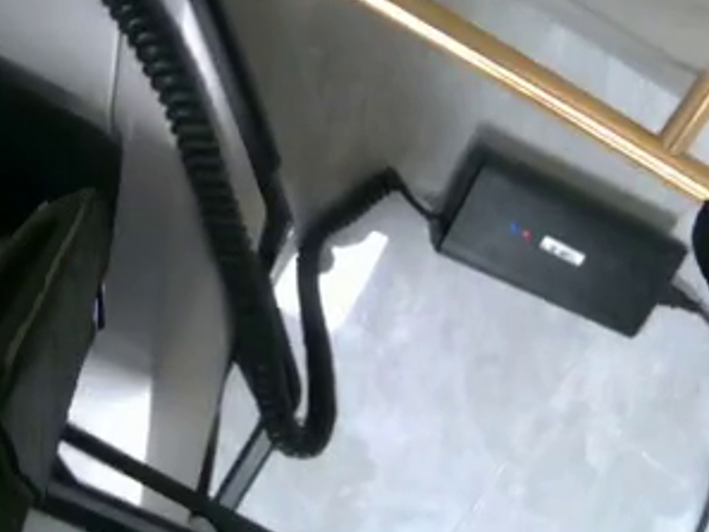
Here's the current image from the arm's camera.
Input: In this image, which is closer: point (194, 101) or point (285, 8)?
Output: point (194, 101)
Input: What's the distance between point (96, 118) and point (681, 435)?
Output: ~640 millimetres
Input: Measure the straight-line distance from point (194, 101) to point (285, 8).
Output: ~236 millimetres
Input: Please report the distance between the lens and point (681, 435).
Output: ~785 millimetres
Input: is the camera less than 1000 millimetres away from point (96, 118)
Reply YES or NO.
Output: YES
Input: How far does the camera sit from point (583, 332)?
Output: ~742 millimetres
